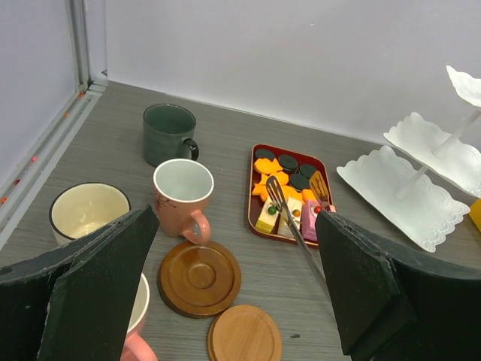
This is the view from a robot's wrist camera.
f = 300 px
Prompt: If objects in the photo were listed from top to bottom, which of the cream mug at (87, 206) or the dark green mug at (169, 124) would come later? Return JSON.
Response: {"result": "the cream mug"}

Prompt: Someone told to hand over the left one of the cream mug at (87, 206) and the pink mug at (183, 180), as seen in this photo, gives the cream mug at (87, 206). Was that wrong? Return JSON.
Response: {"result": "no"}

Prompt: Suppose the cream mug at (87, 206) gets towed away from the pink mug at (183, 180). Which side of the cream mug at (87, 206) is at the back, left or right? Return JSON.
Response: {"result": "right"}

